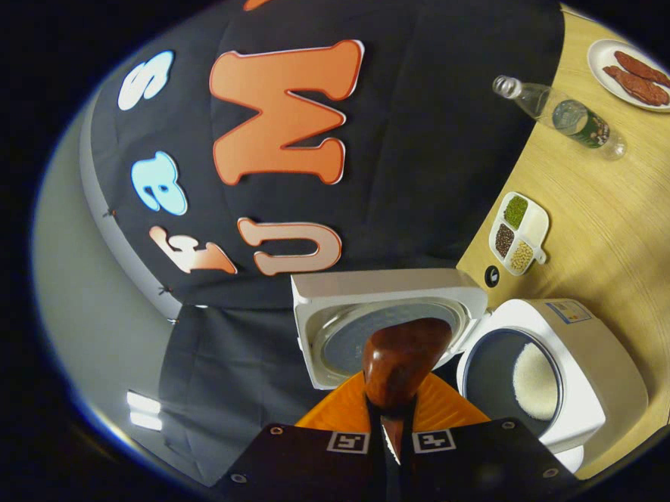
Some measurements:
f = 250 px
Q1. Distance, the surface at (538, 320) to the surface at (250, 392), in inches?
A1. I get 42.3 inches.

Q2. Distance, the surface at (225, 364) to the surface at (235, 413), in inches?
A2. I get 11.1 inches.

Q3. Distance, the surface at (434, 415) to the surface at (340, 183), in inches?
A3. I get 21.8 inches.

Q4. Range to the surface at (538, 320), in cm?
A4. I'd estimate 17.4 centimetres.

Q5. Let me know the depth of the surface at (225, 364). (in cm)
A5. The surface at (225, 364) sits about 95.1 centimetres away.

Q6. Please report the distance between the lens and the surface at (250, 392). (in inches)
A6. The depth is 32.7 inches.

